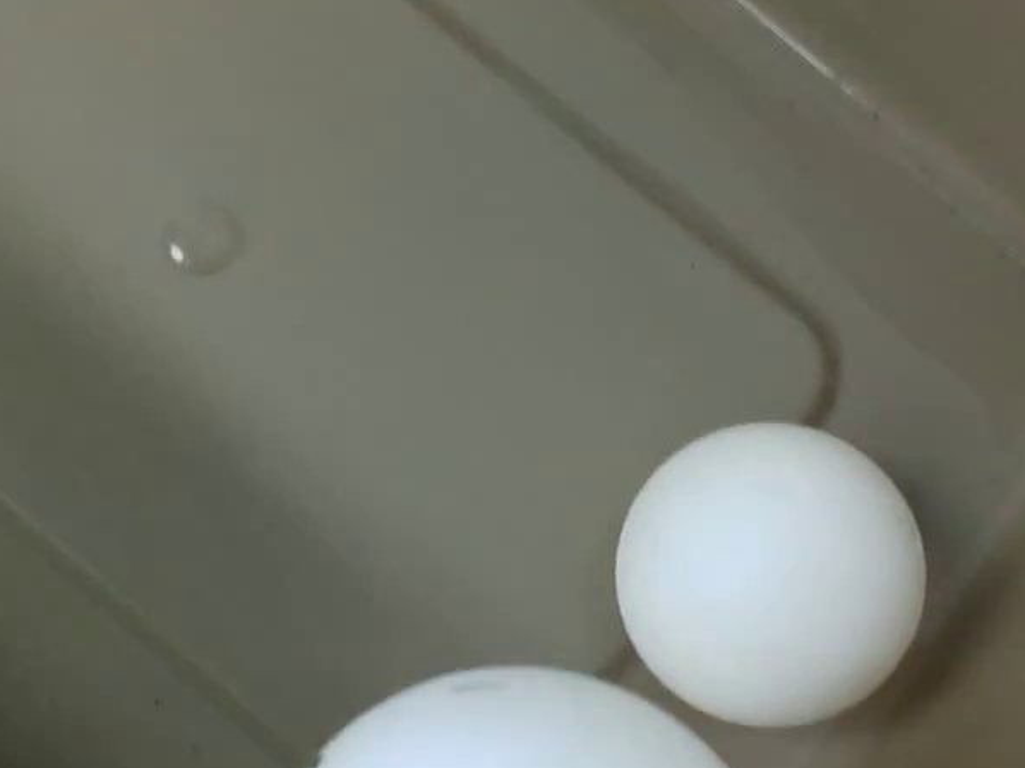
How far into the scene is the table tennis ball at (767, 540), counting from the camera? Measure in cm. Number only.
18.8
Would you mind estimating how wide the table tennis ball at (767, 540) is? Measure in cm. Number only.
3.8
